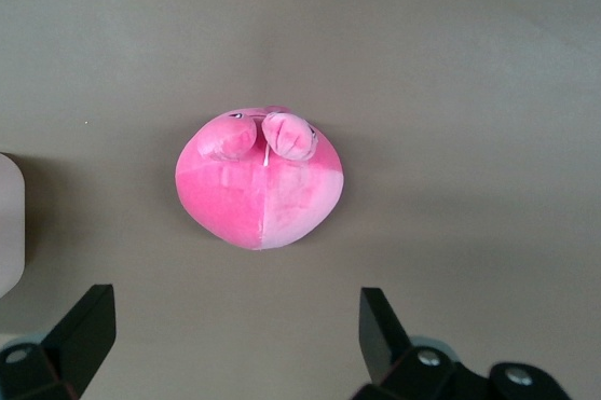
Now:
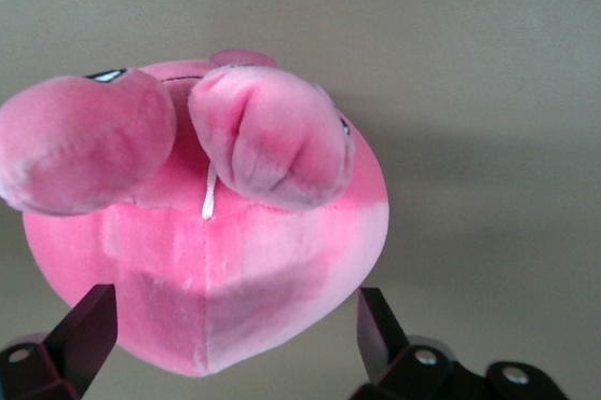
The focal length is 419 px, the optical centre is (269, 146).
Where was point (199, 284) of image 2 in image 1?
[262, 191]
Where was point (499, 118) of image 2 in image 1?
[406, 135]
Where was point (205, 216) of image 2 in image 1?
[265, 165]
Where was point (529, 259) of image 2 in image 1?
[428, 212]
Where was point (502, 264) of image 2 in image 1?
[413, 216]
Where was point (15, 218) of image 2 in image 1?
[149, 190]
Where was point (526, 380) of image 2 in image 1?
on the gripper
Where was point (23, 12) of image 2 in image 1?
[162, 82]
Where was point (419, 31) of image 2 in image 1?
[362, 91]
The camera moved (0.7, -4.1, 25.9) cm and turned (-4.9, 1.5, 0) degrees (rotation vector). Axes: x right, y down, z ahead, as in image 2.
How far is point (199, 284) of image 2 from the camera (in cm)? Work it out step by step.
Match in image 1: (262, 191)
Lens distortion: small
Without the rotation = (262, 191) rotated by (4.9, -1.5, 0) degrees = (251, 155)
Parallax in y = 155 - 284 = -129 px
Pixels from centre = 155 - 146 = 9 px
Depth = (focal length * move down - pixels from centre * move ahead) / parallax = (419 * (-4.1) - 9 * 25.9) / (-129) = (-1717.9 - 233.1) / (-129) = -1951 / (-129) = 15.1 cm
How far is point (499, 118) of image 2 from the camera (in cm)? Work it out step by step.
Match in image 1: (406, 135)
Lens distortion: small
Without the rotation = (406, 135) rotated by (4.9, -1.5, 0) degrees = (395, 99)
Parallax in x = 395 - 499 = -104 px
Pixels from centre = 395 - 269 = 126 px
Depth = (focal length * move right - pixels from centre * move ahead) / parallax = (419 * 0.7 - 126 * 25.9) / (-104) = (293.3 - 3263.4) / (-104) = -2970.1 / (-104) = 28.6 cm
